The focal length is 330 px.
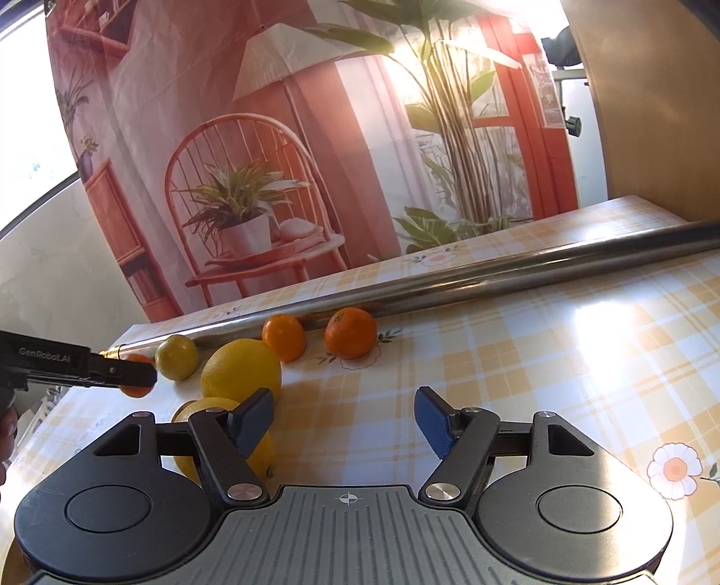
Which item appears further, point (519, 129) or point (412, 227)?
point (412, 227)

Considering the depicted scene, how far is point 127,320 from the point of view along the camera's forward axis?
119.8 centimetres

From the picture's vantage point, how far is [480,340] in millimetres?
219

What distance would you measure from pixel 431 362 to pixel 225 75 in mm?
708

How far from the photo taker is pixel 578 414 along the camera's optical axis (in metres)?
0.136

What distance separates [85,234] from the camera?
1009 mm

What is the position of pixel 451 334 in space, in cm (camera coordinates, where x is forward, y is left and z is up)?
(23.8, -7.8, -1.4)

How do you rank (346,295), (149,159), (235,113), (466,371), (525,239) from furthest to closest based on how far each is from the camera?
(149,159)
(235,113)
(525,239)
(346,295)
(466,371)

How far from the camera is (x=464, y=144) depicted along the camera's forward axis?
1.790 ft

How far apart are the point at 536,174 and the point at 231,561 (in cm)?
69.5

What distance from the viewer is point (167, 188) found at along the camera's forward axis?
0.737 meters

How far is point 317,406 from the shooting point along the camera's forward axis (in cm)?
22.2

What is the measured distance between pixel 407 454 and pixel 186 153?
2.619 ft

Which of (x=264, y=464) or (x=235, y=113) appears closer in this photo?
(x=264, y=464)

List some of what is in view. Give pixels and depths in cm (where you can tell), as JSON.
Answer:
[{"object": "steel pole", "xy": [495, 274], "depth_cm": 24.7}, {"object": "checked tablecloth", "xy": [562, 360], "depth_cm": 17.0}, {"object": "orange fruit", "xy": [134, 390]}, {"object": "big lemon", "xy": [240, 371], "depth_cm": 21.4}]

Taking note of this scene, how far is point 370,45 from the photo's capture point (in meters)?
0.477

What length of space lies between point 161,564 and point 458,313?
0.827 ft

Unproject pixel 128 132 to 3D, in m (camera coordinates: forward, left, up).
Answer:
(0.663, 0.574, 0.487)
